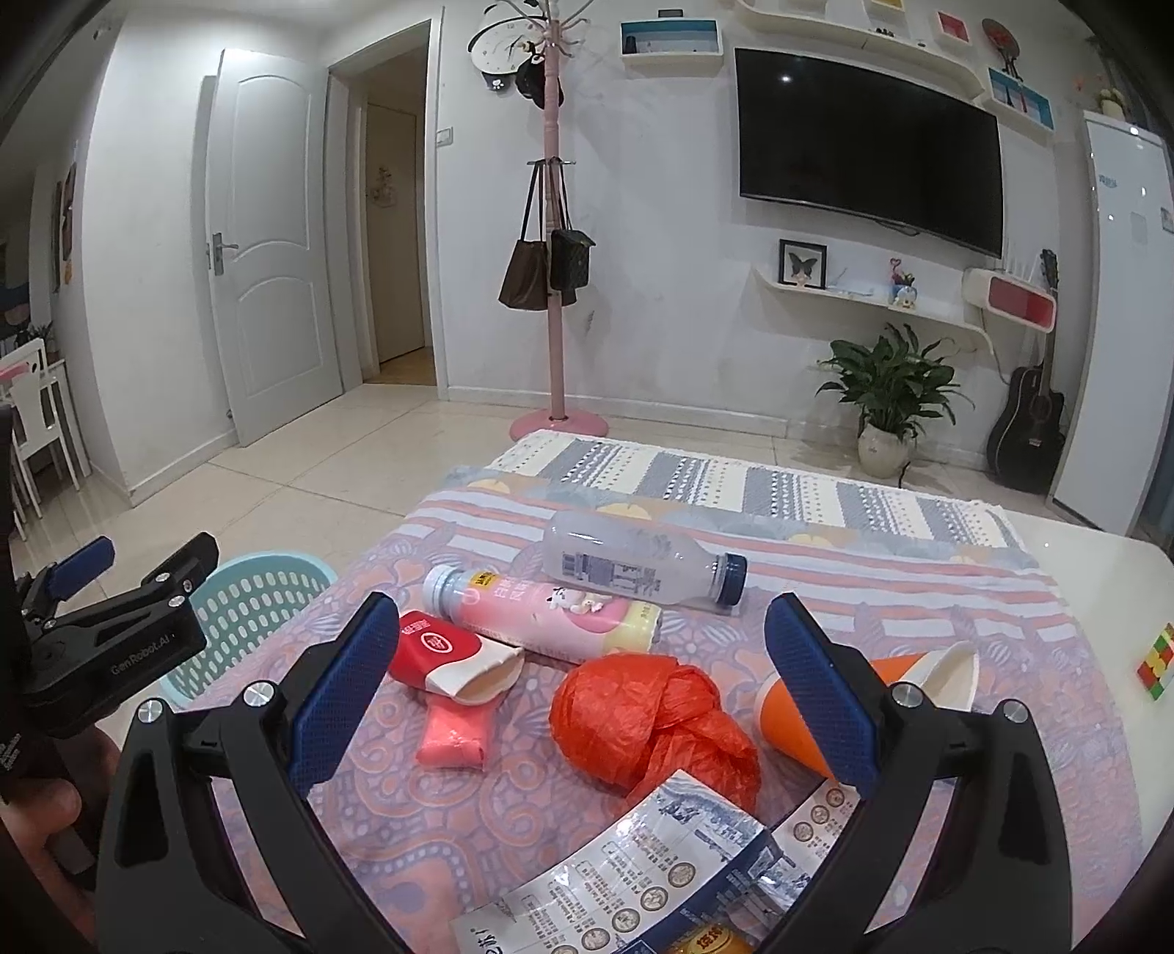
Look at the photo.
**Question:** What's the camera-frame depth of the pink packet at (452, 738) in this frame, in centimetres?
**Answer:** 21.0 cm

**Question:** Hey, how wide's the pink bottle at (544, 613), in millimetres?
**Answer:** 47 mm

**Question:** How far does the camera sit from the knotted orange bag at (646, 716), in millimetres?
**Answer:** 200 mm

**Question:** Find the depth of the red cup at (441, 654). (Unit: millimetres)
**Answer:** 238 mm

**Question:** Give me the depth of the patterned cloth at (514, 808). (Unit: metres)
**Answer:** 0.197 m

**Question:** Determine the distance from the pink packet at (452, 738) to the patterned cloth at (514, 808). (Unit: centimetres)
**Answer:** 5.3 cm

